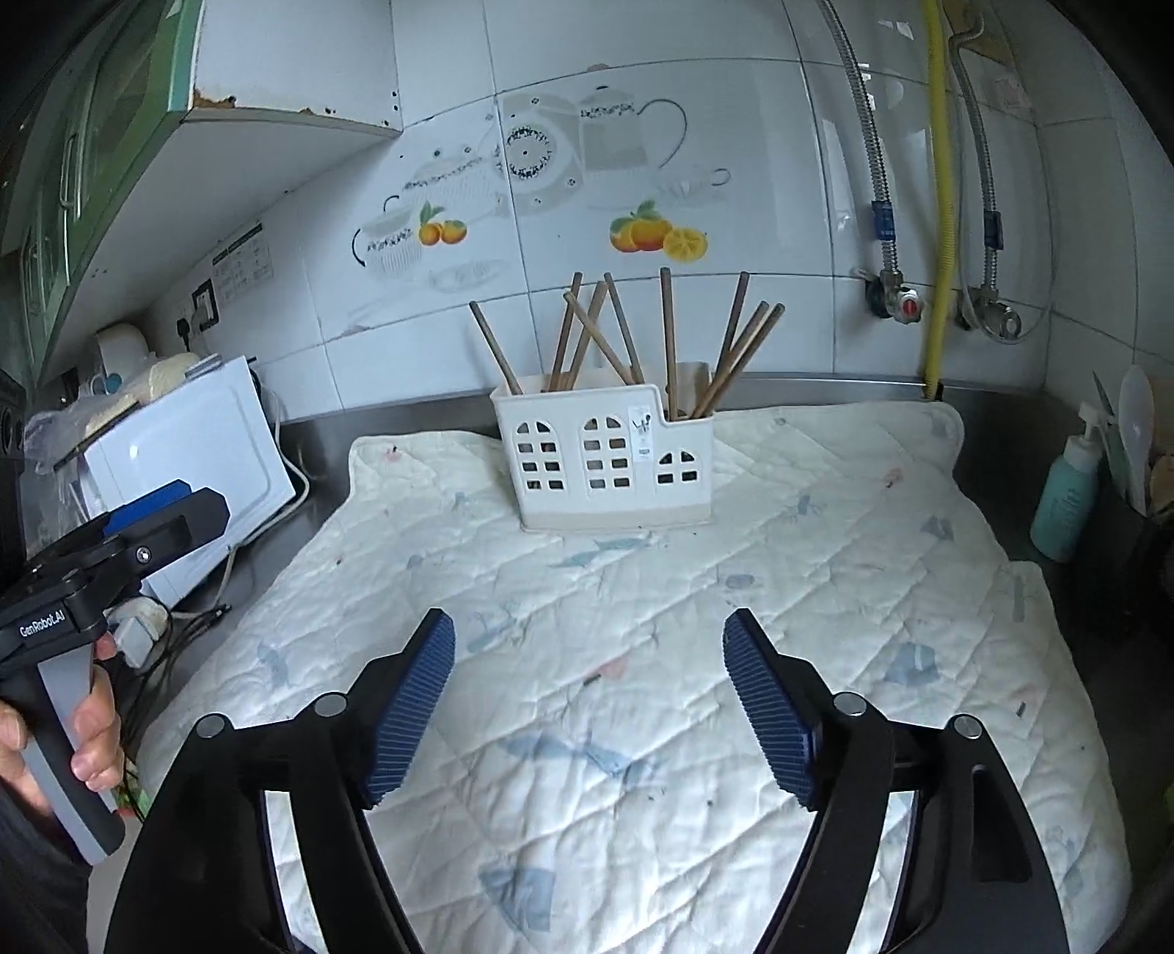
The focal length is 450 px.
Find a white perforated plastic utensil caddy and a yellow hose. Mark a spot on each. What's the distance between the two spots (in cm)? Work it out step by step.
White perforated plastic utensil caddy: at (596, 459), depth ≈ 39.6 cm
Yellow hose: at (943, 286), depth ≈ 31.8 cm
Offset in the image plane ≈ 40.7 cm
Depth offset = 39.6 - 31.8 = 7.8 cm
Straight-line distance = sqrt(offset in the image plane^2 + depth offset^2) = sqrt(40.7^2 + 7.8^2) = 41.4 cm
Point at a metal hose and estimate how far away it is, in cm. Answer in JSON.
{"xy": [886, 203], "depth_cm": 28.7}
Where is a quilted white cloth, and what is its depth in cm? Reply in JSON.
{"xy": [588, 796], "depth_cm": 21.2}
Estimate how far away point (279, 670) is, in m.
0.310
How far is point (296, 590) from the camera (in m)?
0.409
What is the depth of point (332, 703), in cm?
7.1
